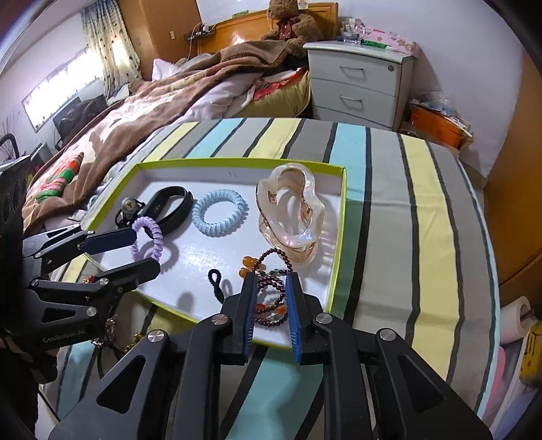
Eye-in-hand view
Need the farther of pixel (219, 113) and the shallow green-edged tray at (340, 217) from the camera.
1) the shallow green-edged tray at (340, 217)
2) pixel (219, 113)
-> 2
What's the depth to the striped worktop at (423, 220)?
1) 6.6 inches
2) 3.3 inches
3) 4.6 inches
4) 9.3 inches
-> 1
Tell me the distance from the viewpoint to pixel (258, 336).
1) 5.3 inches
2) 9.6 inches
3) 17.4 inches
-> 1
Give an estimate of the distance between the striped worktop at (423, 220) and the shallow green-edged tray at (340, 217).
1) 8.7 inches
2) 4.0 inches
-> 2
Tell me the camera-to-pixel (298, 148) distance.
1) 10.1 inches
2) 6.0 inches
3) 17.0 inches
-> 1
